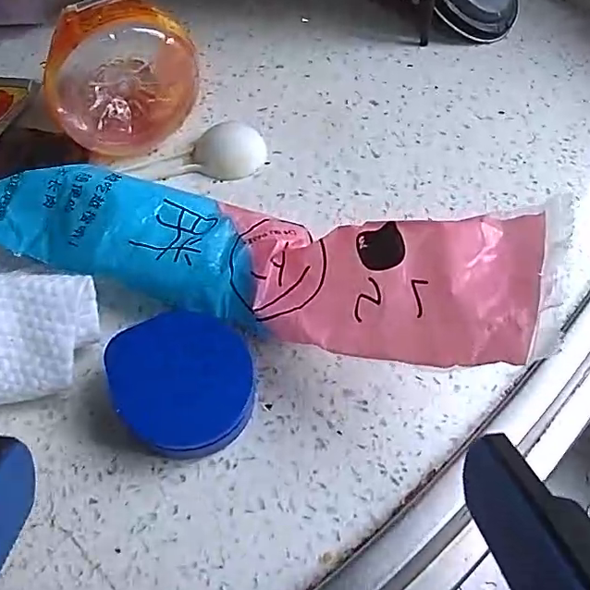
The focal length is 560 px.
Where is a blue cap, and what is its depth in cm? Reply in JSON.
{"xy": [182, 380], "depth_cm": 16.3}
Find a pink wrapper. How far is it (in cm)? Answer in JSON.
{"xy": [429, 292], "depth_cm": 14.6}
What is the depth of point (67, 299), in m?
0.17
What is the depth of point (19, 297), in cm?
16.8
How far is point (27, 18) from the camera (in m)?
0.29
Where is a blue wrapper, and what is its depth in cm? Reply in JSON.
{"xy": [166, 242], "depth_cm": 18.7}
